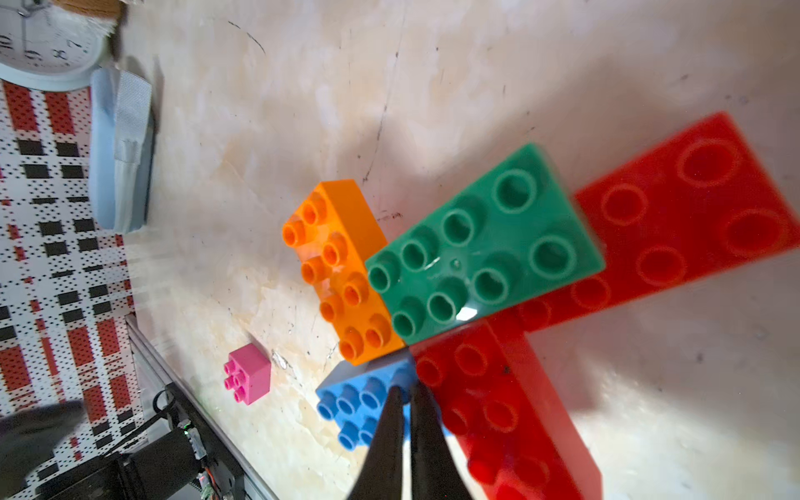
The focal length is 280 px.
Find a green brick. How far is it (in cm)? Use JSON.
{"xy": [504, 245], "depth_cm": 7.1}
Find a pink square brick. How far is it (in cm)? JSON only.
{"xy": [248, 367], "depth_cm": 22.9}
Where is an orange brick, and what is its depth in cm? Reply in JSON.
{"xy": [331, 231], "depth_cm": 10.7}
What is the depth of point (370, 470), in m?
0.064
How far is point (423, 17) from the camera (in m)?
0.115
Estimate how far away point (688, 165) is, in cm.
6.3
